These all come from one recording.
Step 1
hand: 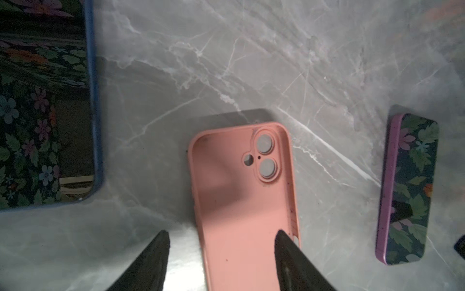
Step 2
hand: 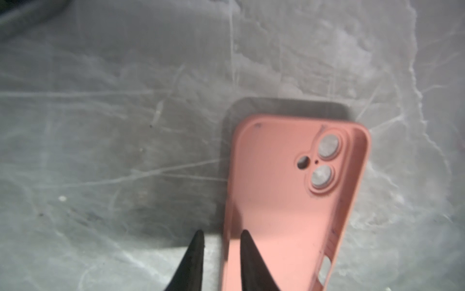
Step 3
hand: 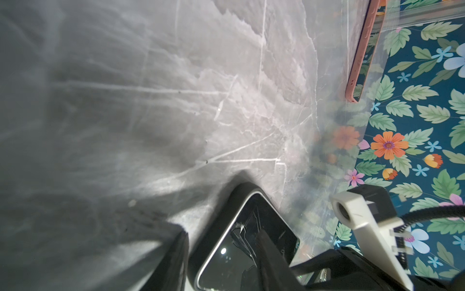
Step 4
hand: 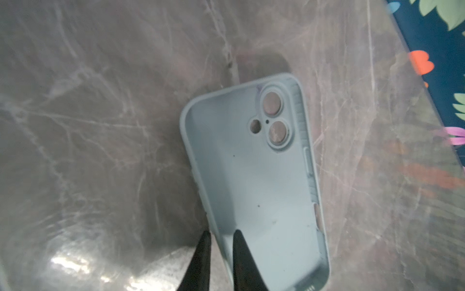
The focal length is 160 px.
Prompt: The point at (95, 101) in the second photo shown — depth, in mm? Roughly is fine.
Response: 66 millimeters

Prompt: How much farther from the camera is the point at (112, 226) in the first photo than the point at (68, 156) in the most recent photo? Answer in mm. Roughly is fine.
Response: 23 millimeters

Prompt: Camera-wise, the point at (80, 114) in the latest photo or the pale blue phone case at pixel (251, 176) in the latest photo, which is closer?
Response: the point at (80, 114) in the latest photo

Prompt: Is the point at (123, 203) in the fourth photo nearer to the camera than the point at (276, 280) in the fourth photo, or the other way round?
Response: the point at (123, 203) in the fourth photo

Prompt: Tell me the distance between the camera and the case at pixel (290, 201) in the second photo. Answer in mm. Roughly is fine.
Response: 98 millimeters

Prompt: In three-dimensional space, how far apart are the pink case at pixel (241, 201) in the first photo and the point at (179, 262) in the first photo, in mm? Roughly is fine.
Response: 54 millimeters

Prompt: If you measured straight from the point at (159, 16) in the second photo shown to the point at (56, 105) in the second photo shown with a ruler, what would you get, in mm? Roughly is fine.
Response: 52 millimeters

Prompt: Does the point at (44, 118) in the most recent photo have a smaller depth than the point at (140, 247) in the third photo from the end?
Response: yes

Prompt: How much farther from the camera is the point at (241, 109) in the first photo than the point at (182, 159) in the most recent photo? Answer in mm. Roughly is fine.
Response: 31 millimeters

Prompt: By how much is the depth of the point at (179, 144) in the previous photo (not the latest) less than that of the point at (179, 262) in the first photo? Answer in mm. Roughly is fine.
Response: 26 millimeters

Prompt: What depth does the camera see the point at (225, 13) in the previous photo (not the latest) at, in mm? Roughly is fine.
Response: 79 millimeters

